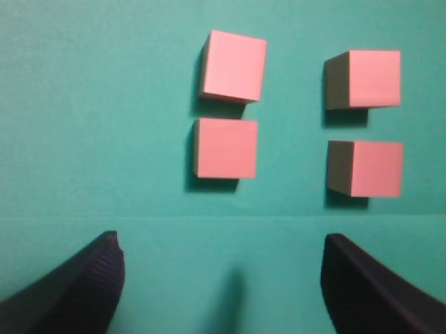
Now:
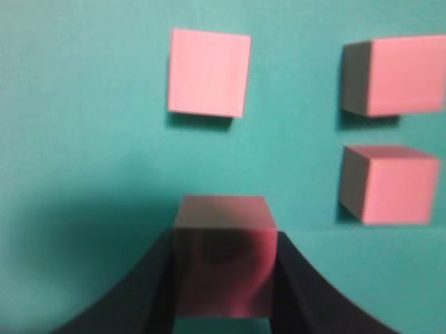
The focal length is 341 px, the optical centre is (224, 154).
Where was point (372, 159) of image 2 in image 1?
[355, 142]
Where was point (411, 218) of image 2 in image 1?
[386, 191]
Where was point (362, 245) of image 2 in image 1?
[345, 228]
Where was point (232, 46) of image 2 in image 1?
[252, 49]
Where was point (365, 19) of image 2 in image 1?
[340, 43]
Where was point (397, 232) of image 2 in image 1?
[372, 216]
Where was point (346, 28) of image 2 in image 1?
[327, 49]
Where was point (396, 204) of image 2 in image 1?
[374, 178]
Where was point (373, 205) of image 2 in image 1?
[357, 179]
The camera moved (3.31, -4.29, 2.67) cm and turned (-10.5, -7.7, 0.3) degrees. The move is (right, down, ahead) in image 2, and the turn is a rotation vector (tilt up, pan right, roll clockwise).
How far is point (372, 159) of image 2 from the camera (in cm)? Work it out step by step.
In image 1: (355, 142)
Lens distortion: small
With the camera's turn undone = (355, 142) rotated by (10.5, 7.7, -0.3) degrees = (415, 74)
Disparity in y = 74 - 159 = -85 px
Pixels from centre = 74 - 154 = -80 px
Depth = (focal length · move down - pixels from centre · move ahead) / disparity = (341 · (-4.29) - (-80) · 2.67) / (-85) = (-1462.89 - (-213.6)) / (-85) = -1249.29 / (-85) = 14.7 cm
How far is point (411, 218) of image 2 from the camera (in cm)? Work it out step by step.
In image 1: (386, 191)
Lens distortion: small
With the camera's turn undone = (386, 191) rotated by (10.5, 7.7, -0.3) degrees = (446, 128)
Disparity in y = 128 - 218 = -90 px
Pixels from centre = 128 - 154 = -26 px
Depth = (focal length · move down - pixels from centre · move ahead) / disparity = (341 · (-4.29) - (-26) · 2.67) / (-90) = (-1462.89 - (-69.42)) / (-90) = -1393.47 / (-90) = 15.5 cm
